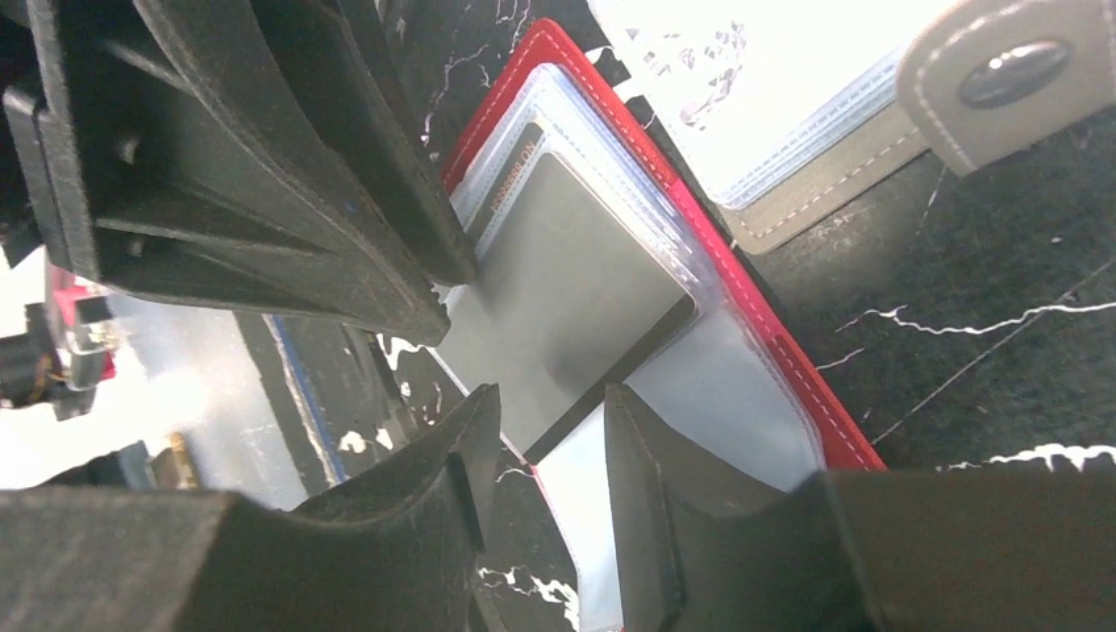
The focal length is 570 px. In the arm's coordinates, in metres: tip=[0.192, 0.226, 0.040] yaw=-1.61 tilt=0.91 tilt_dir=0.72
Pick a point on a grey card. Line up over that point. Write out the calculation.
Grey card: at (571, 308)
Where the gripper would land: (567, 373)
Gap right in the picture: about 0.003 m
Gap up in the picture: about 0.020 m
Picture right, in the arm's axes = (cos(yaw), sin(yaw)) = (cos(-1.61), sin(-1.61)) = (-0.039, -0.999)
Picture up, in the arm's axes = (-sin(yaw), cos(yaw)) = (0.999, -0.039)
Move = gap right * picture right + gap up * picture up = 0.003 * (-0.039, -0.999) + 0.020 * (0.999, -0.039) = (0.020, -0.004) m
New position = tip + move = (0.192, 0.226) + (0.020, -0.004) = (0.212, 0.222) m
Distance to move = sqrt(0.020^2 + (-0.004)^2) = 0.02040 m
Already lined up (within 0.02 m)? 0.02040 >= 0.02, so no
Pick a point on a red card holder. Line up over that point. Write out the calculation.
Red card holder: at (548, 46)
Where the gripper would land: (567, 373)
Gap right in the picture: about -0.013 m
Gap up in the picture: about 0.088 m
Picture right, in the arm's axes = (cos(yaw), sin(yaw)) = (cos(-1.61), sin(-1.61)) = (-0.039, -0.999)
Picture up, in the arm's axes = (-sin(yaw), cos(yaw)) = (0.999, -0.039)
Move = gap right * picture right + gap up * picture up = -0.013 * (-0.039, -0.999) + 0.088 * (0.999, -0.039) = (0.088, 0.010) m
New position = tip + move = (0.192, 0.226) + (0.088, 0.010) = (0.280, 0.236) m
Distance to move = sqrt(0.088^2 + 0.010^2) = 0.089 m
Already lined up (within 0.02 m)? 0.089 >= 0.02, so no
